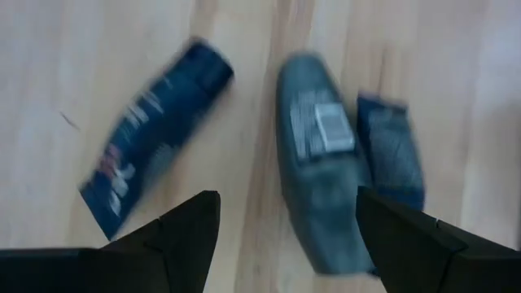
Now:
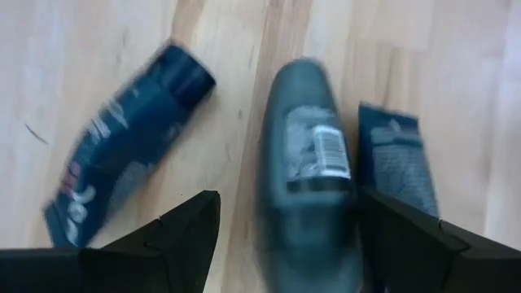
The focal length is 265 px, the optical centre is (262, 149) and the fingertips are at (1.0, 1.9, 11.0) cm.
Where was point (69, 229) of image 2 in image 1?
[113, 202]
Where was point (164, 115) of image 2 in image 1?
[192, 102]
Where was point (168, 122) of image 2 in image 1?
[194, 109]
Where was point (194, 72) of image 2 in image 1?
[216, 65]
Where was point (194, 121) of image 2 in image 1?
[215, 108]
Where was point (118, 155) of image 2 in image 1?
[151, 138]
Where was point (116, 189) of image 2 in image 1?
[149, 168]
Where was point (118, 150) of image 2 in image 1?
[153, 134]
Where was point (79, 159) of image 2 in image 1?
[117, 141]
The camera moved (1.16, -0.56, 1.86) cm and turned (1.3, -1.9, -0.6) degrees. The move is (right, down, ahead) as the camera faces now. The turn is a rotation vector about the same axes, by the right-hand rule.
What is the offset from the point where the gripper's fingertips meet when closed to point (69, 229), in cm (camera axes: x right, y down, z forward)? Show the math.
Match in image 1: (113, 202)
Lens distortion: small
Without the rotation = (113, 202) rotated by (-1.3, 1.9, 0.6) degrees = (123, 206)
Parallax in x = 123 - 69 = 54 px
Pixels from centre = 123 - 262 = -139 px
Depth = (focal length * move right - pixels from centre * move ahead) / parallax = (265 * 1.16 - (-139) * 1.86) / 54 = (307.4 - (-258.54)) / 54 = 565.94 / 54 = 10.5 cm
Right of the camera ~ -7.8 cm
Down from the camera ~ 3.2 cm
Offset = (right, down, depth) - fingertips = (-7.8, 3.2, 10.5) - (1.0, 1.9, 11.0) = (-8.8, 1.3, -0.5) cm
Would the fingertips close on that exact spot? no
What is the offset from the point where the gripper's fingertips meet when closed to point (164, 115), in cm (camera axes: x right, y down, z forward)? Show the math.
Match in image 1: (192, 102)
Lens distortion: small
Without the rotation = (192, 102) rotated by (-1.3, 1.9, 0.6) degrees = (202, 108)
Parallax in x = 202 - 164 = 38 px
Pixels from centre = 202 - 262 = -60 px
Depth = (focal length * move right - pixels from centre * move ahead) / parallax = (265 * 1.16 - (-60) * 1.86) / 38 = (307.4 - (-111.6)) / 38 = 419 / 38 = 11.0 cm
Right of the camera = (x - centre x) * depth / focal length = (164 - 262) * 11.0 / 265 = -4.1 cm
Down from the camera = (y - centre y) * depth / focal length = (115 - 149) * 11.0 / 265 = -1.4 cm
Offset = (right, down, depth) - fingertips = (-4.1, -1.4, 11.0) - (1.0, 1.9, 11.0) = (-5.1, -3.3, 0.0) cm
Would the fingertips close on that exact spot? no
